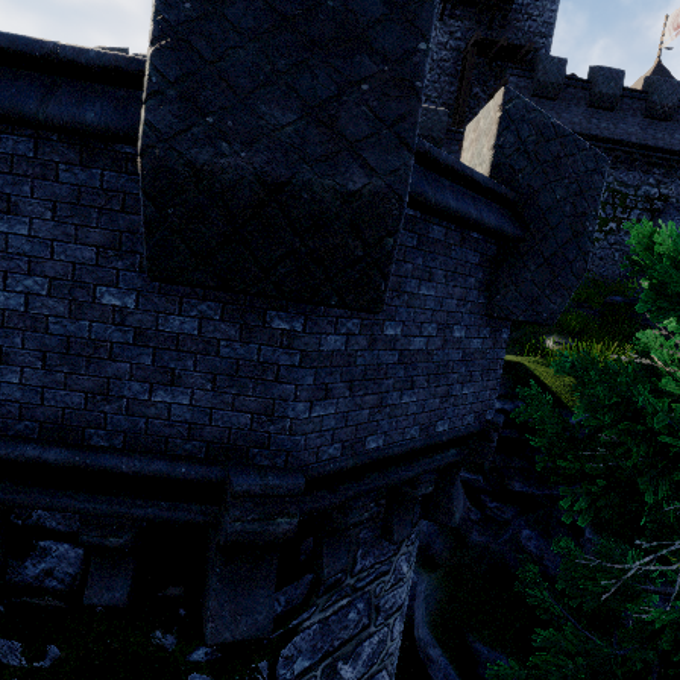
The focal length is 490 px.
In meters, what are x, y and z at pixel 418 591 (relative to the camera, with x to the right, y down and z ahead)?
(2.30, 7.33, 13.97)

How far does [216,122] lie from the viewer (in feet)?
8.03

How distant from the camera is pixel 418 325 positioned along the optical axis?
4203mm

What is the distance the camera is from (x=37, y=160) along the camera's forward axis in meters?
3.12

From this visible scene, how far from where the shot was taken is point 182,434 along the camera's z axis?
3372mm

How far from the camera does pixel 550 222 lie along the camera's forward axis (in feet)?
16.2

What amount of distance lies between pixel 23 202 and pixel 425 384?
3.34 meters

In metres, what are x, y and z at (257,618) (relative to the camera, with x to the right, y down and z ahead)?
(-0.61, 2.08, 3.62)

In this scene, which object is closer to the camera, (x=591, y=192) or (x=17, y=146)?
(x=17, y=146)

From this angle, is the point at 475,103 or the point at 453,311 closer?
the point at 453,311

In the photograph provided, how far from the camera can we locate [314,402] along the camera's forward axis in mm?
3460

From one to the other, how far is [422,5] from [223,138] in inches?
46.4

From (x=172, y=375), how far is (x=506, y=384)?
11.5m

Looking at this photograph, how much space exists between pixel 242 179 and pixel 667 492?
5.70 m

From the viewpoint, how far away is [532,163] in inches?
191

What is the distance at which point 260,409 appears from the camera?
337cm

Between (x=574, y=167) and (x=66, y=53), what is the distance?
4.44 meters

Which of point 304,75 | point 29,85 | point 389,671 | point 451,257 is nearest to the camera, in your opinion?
point 304,75

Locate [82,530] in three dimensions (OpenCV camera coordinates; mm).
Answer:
(-1816, 1353, 3503)

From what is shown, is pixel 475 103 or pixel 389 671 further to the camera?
pixel 475 103

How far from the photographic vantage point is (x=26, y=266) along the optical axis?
3.20 metres

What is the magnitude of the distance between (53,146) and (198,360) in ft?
5.20

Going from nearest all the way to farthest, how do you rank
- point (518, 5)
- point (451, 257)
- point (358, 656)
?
point (451, 257) → point (358, 656) → point (518, 5)
